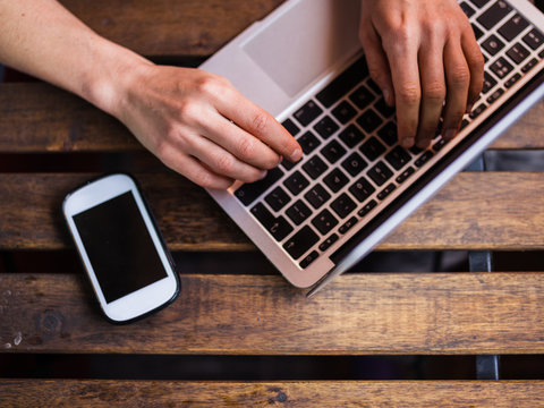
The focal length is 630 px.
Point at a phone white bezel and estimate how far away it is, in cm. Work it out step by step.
Position in the image: (141, 295)
Opposite edges: (92, 181), (146, 313)
Size in the image = √((146 - 92)² + (313 - 181)²) = 143 px
Actual size ≈ 11.1 cm
Depth = focal length × actual size / size in the image = 630 × 11.1 / 143 = 48.9 cm
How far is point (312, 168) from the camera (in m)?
0.482
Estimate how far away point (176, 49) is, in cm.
53.8
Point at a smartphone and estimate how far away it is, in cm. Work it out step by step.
Position in the image: (120, 248)
Opposite edges: (93, 180), (147, 314)
Size in the image = √((147 - 93)² + (314 - 180)²) = 144 px
Actual size ≈ 11.3 cm
Depth = focal length × actual size / size in the image = 630 × 11.3 / 144 = 49.4 cm
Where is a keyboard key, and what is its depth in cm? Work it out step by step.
Position in the image: (343, 83)
Opposite edges: (321, 102), (365, 64)
Size in the image = √((365 - 321)² + (102 - 64)²) = 58 px
Actual size ≈ 4.6 cm
Depth = focal length × actual size / size in the image = 630 × 4.6 / 58 = 50.0 cm
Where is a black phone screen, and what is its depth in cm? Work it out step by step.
Position in the image: (119, 246)
Opposite edges: (102, 203), (135, 290)
Size in the image = √((135 - 102)² + (290 - 203)²) = 93 px
Actual size ≈ 7.3 cm
Depth = focal length × actual size / size in the image = 630 × 7.3 / 93 = 49.5 cm
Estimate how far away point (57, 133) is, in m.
0.527
